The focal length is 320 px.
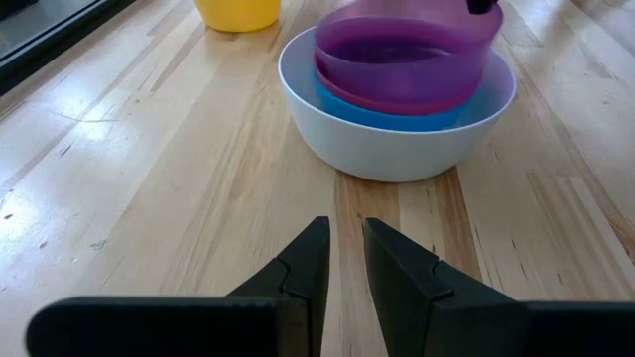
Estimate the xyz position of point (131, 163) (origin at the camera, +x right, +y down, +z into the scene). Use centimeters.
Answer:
(-14.3, -1.4, 24.2)

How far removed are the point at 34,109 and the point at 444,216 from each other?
1.187ft

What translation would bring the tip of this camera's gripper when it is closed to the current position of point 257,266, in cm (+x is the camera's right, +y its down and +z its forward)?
(-4.6, 2.9, 7.4)

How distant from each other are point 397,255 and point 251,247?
132 mm

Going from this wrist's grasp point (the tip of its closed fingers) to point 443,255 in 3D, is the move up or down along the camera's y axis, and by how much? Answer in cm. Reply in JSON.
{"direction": "down", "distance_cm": 2.4}

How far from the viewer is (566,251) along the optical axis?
0.618 ft

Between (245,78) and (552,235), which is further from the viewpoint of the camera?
(245,78)

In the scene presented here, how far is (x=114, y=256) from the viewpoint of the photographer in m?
0.19

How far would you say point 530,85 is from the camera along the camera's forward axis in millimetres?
311

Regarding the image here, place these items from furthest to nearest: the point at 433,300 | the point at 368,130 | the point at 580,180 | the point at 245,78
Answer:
the point at 245,78 → the point at 580,180 → the point at 368,130 → the point at 433,300

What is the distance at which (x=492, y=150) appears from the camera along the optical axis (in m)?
0.25

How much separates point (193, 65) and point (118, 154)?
5.51 inches

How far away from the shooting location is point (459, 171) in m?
0.23

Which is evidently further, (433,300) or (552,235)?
(552,235)

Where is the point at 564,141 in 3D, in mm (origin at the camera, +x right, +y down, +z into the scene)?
(196, -33, 255)

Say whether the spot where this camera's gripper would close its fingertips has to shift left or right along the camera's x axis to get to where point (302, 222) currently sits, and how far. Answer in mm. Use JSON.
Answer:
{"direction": "left", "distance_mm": 22}

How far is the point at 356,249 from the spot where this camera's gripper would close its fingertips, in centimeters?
8.4

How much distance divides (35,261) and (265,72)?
0.789 feet

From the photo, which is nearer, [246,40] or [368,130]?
[368,130]

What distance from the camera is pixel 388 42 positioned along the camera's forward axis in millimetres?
273

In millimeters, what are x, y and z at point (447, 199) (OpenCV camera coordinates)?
(86, 12, 215)

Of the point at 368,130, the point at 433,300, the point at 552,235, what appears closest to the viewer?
the point at 433,300

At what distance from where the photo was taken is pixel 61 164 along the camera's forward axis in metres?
0.24

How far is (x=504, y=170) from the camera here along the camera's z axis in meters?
0.23

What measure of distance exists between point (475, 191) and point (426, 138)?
7.6cm

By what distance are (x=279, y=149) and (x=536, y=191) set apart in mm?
187

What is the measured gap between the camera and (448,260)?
18.5 cm
